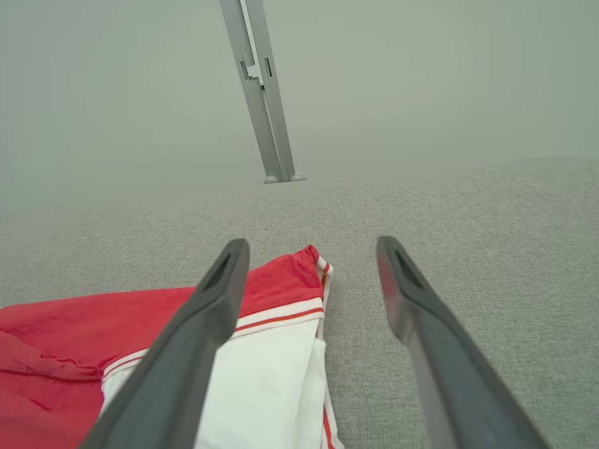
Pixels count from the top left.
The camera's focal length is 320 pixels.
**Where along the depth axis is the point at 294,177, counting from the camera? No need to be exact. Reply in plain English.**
Roughly 31 in.

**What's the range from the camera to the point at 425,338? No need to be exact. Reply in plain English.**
The point at 425,338 sits about 3 in away.

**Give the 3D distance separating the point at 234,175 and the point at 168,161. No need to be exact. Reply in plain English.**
Roughly 7 in in a straight line.

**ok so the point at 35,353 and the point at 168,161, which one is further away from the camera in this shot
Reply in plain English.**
The farther one is the point at 168,161.

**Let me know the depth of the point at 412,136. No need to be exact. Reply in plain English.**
That's 28 in.

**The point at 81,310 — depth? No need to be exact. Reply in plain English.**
12 in or so.

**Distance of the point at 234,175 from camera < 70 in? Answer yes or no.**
Yes

